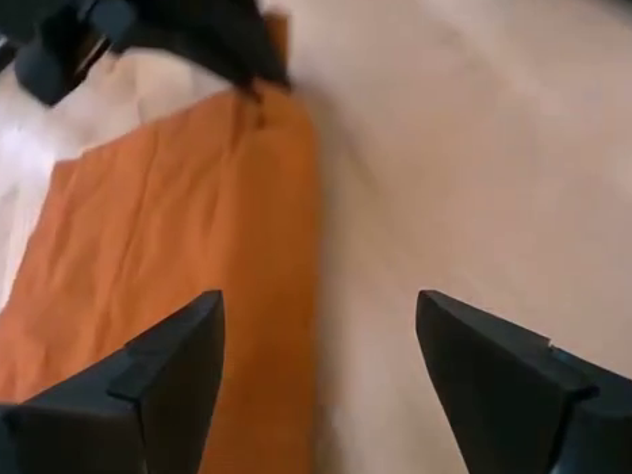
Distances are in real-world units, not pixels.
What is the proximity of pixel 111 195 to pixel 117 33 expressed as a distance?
4.71 inches

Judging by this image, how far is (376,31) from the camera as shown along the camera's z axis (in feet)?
0.772

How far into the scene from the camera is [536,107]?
17.4cm

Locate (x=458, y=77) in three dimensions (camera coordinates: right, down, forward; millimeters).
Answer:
(62, -70, 197)

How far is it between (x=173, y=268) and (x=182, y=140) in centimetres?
8.4

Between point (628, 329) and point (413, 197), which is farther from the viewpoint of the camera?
point (413, 197)

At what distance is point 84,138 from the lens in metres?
0.339

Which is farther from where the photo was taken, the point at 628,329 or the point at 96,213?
the point at 96,213

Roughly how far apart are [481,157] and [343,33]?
12.1 centimetres

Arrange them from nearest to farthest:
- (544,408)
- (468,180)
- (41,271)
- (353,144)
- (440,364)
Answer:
(544,408), (440,364), (468,180), (353,144), (41,271)

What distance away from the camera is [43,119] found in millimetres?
396

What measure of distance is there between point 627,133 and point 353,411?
0.431 ft

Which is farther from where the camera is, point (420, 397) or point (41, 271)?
point (41, 271)

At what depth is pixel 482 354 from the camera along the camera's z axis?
80 millimetres

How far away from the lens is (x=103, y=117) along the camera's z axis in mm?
341

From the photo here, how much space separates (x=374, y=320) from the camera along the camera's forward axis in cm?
16.4

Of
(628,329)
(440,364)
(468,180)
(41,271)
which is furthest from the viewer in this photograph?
(41,271)

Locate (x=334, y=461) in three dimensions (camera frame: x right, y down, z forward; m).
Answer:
(0.006, 0.075, 0.147)

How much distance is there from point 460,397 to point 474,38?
0.172 metres

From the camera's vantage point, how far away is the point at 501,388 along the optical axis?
75 millimetres

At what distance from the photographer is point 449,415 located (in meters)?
0.093

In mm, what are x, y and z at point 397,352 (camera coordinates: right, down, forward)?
(28, 40, 155)

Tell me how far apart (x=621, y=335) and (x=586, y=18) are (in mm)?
127
